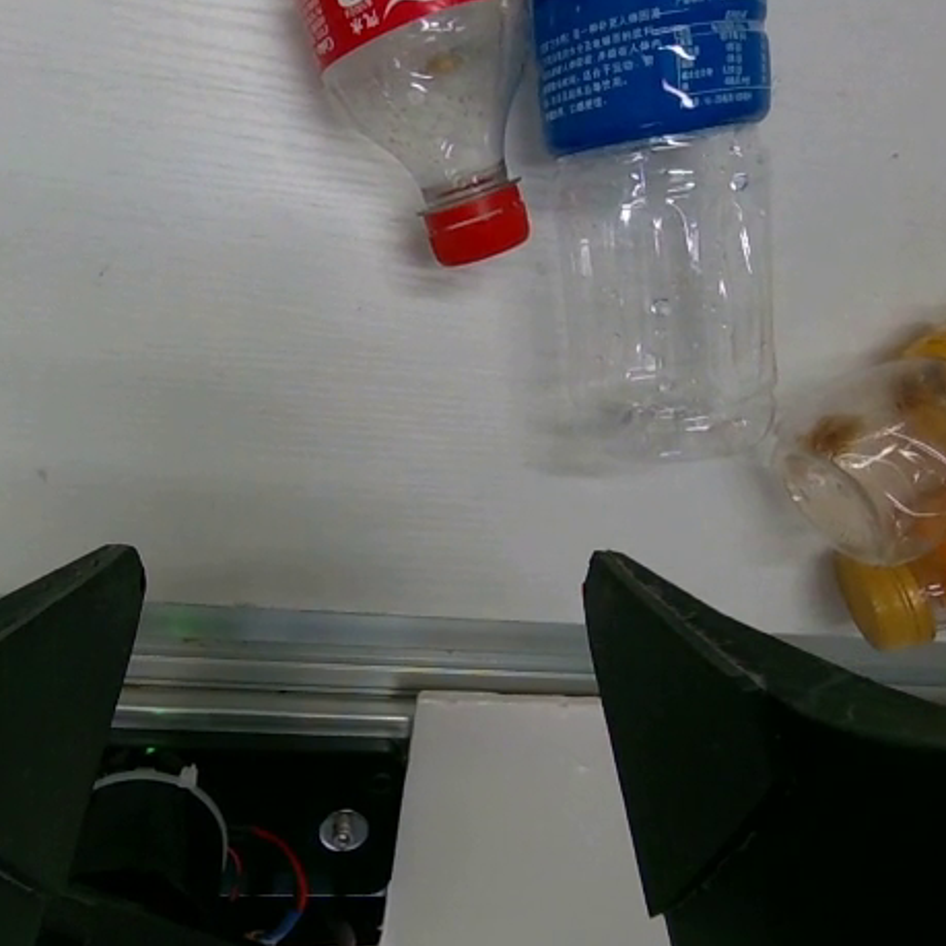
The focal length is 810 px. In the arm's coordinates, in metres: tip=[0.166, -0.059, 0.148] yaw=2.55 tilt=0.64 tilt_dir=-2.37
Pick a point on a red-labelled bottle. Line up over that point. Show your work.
Red-labelled bottle: pixel (419, 50)
Going straight down, the gripper lands at: (316, 423)
Error right in the picture ≈ 0.026 m
Error up in the picture ≈ 0.107 m
Picture right, in the arm's axes = (cos(yaw), sin(yaw)) = (cos(2.55), sin(2.55)) = (-0.830, 0.558)
Picture up, in the arm's axes = (-sin(yaw), cos(yaw)) = (-0.558, -0.830)
Move = error right × picture right + error up × picture up = 0.026 × (-0.830, 0.558) + 0.107 × (-0.558, -0.830) = (-0.081, -0.074) m
Target = tip + move = (0.166, -0.059) + (-0.081, -0.074) = (0.085, -0.133) m
Length of the move = √((-0.081)² + (-0.074)²) = 0.110 m
Already lined up (within 0.02 m)? 0.110 ≥ 0.02, so no
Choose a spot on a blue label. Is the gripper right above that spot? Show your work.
Blue label: pixel (644, 54)
Going straight down, the gripper lands at: (316, 423)
Error right in the picture ≈ 0.083 m
Error up in the picture ≈ 0.105 m
Picture right, in the arm's axes = (cos(yaw), sin(yaw)) = (cos(2.55), sin(2.55)) = (-0.830, 0.558)
Picture up, in the arm's axes = (-sin(yaw), cos(yaw)) = (-0.558, -0.830)
Move = error right × picture right + error up × picture up = 0.083 × (-0.830, 0.558) + 0.105 × (-0.558, -0.830) = (-0.127, -0.041) m
Target = tip + move = (0.166, -0.059) + (-0.127, -0.041) = (0.039, -0.100) m
Length of the move = √((-0.127)² + (-0.041)²) = 0.133 m
Lined up (within 0.02 m)? 0.133 ≥ 0.02, so no
